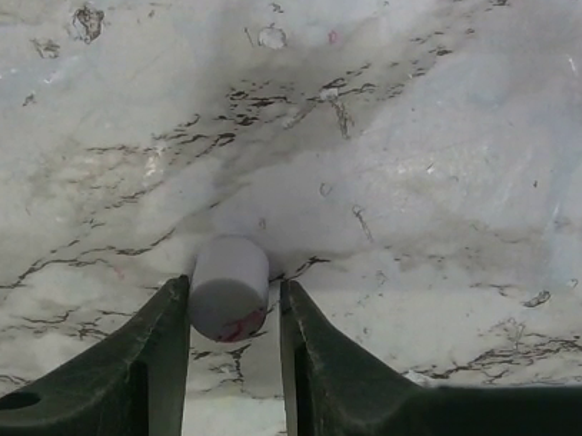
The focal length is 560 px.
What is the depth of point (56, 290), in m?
0.16
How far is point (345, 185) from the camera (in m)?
0.14
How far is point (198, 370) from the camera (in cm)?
17.3
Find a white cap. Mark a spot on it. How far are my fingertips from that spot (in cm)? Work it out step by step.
Where the fingertips would meet: pixel (234, 293), depth ≈ 14.9 cm
White cap: pixel (228, 302), depth ≈ 13.9 cm
Ahead = object depth − fingertip depth = 13.9 − 14.9 = -1.0 cm
Right of the fingertips ≈ -0.1 cm
Down from the fingertips ≈ 0.1 cm
Straight-line distance = √(ahead² + right² + down²) = √((-1.0)² + (-0.1)² + 0.1²) = 1.0 cm
